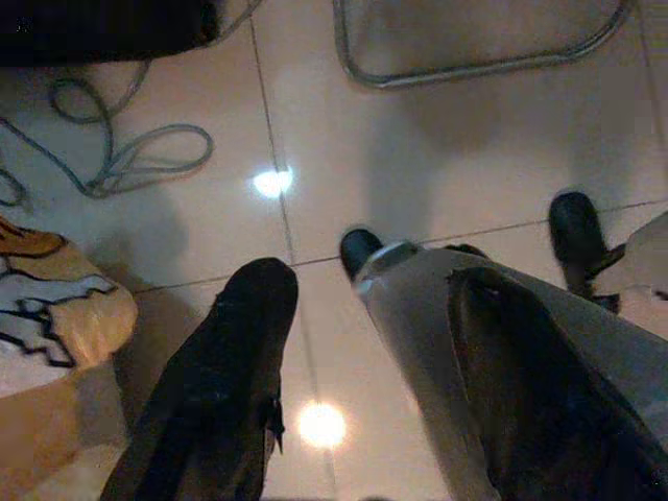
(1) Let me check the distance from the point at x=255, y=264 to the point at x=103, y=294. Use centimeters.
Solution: The distance is about 42.0 cm.
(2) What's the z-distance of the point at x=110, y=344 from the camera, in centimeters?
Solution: Estimated at 44.1 cm.
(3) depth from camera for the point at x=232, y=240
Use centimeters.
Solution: Depth: 65.0 cm.
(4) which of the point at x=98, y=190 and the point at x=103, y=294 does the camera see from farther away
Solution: The point at x=98, y=190, I'd say.
